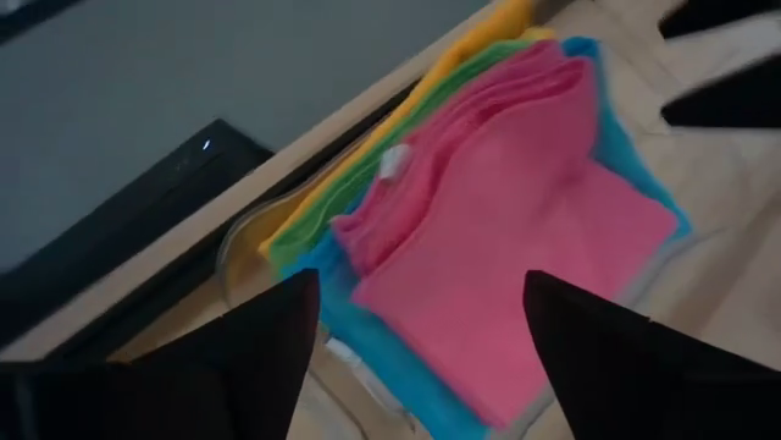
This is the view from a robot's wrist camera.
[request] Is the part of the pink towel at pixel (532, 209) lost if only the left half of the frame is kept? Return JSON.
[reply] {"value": "yes"}
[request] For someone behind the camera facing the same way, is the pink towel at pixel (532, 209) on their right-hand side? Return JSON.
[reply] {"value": "yes"}
